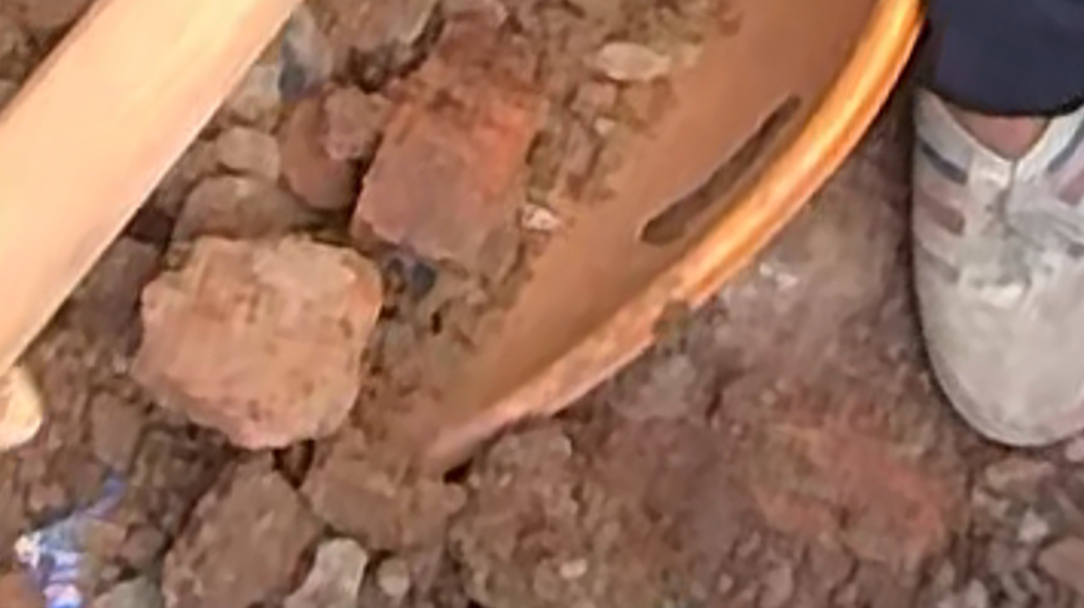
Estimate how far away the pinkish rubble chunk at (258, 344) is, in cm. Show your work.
Endpoints: (138, 320), (378, 320)
Real size ≈ 9.1 cm
Size in pixels = 378 - 138 = 240 px
Focal length ≈ 1820 px
Distance = focal length · real size / size in pixels = 1820 · 9.1 / 240 = 69.0 cm
